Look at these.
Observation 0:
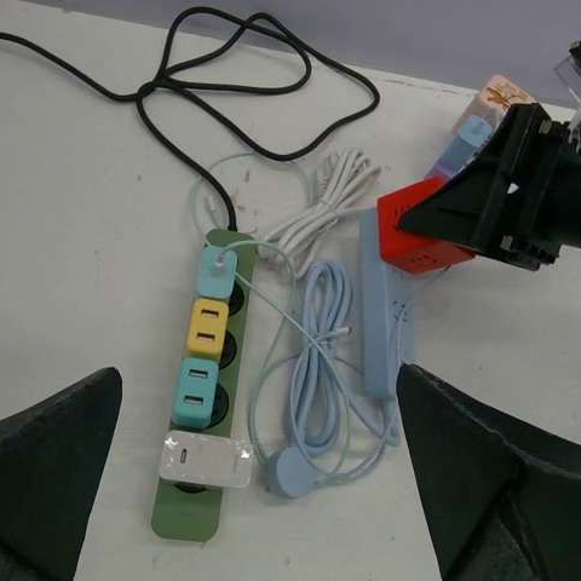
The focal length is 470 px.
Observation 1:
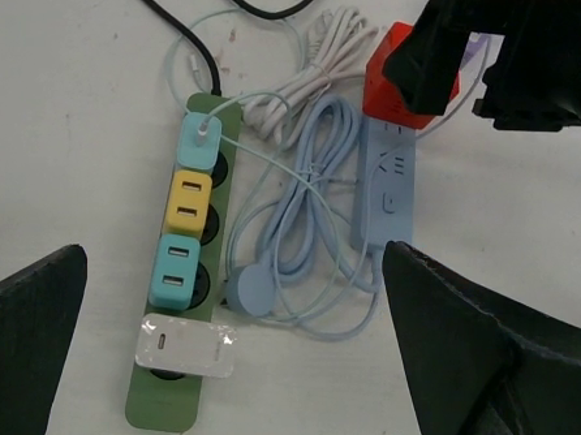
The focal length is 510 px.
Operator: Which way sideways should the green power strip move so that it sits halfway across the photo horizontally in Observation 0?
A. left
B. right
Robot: B
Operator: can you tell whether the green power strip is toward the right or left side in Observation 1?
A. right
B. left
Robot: B
